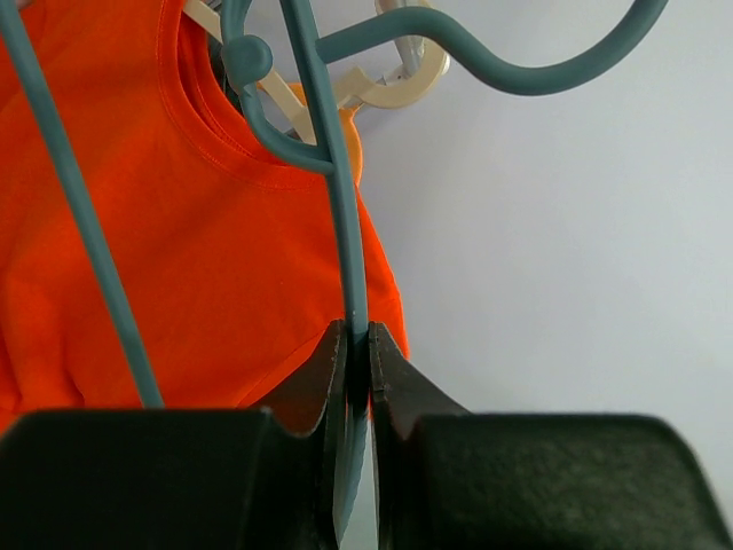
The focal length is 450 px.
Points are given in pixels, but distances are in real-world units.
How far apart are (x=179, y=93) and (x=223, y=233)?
11.9 cm

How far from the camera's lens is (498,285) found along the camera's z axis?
0.522 metres

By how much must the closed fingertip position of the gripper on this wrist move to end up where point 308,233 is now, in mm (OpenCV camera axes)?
(-44, -55, 198)

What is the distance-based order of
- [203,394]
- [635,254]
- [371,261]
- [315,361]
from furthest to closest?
1. [635,254]
2. [203,394]
3. [371,261]
4. [315,361]

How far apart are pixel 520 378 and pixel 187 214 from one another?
1.376 ft

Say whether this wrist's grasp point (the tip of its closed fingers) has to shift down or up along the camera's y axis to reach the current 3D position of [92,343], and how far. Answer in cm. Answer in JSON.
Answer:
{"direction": "down", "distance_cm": 4.1}

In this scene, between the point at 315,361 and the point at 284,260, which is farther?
the point at 284,260

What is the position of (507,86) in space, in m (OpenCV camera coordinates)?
(0.035, -0.048, 0.111)

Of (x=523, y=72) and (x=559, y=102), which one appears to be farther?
(x=559, y=102)

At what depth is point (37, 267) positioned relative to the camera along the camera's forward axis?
0.396 meters

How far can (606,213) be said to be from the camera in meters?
0.483

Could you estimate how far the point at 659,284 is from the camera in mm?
492

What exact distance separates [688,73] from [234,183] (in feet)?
1.481

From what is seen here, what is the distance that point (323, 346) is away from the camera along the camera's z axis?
12.0 centimetres

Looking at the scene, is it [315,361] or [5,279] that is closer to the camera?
[315,361]

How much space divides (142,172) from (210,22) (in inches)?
5.29

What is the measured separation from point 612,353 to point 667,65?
31.0 centimetres

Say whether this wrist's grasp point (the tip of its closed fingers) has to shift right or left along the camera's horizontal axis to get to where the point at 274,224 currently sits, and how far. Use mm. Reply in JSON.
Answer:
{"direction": "left", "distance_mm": 73}

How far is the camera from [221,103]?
0.365 m

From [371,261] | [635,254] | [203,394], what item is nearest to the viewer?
[371,261]

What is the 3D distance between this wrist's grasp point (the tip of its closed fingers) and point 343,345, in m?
0.023

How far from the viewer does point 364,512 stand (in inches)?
24.92

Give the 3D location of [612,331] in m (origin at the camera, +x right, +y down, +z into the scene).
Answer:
(0.283, 0.061, 0.514)

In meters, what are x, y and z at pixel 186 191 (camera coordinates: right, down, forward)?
(-0.153, -0.073, 0.374)

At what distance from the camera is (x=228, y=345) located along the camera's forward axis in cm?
37.0

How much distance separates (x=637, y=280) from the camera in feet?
1.623

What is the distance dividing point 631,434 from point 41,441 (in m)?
0.044
